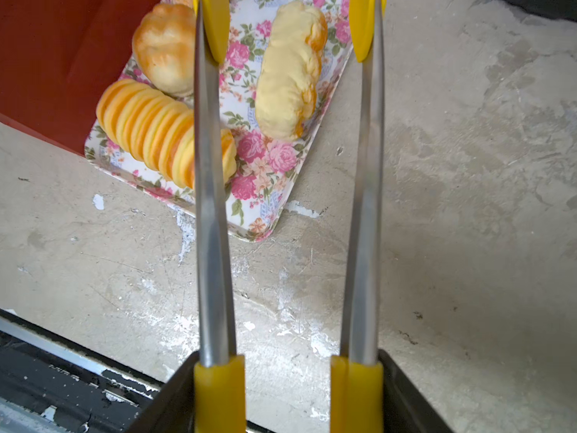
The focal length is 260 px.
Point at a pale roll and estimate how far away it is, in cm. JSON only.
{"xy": [288, 74], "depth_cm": 21.4}
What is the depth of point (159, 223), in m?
0.264
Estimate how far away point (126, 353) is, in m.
0.248
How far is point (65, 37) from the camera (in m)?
0.220
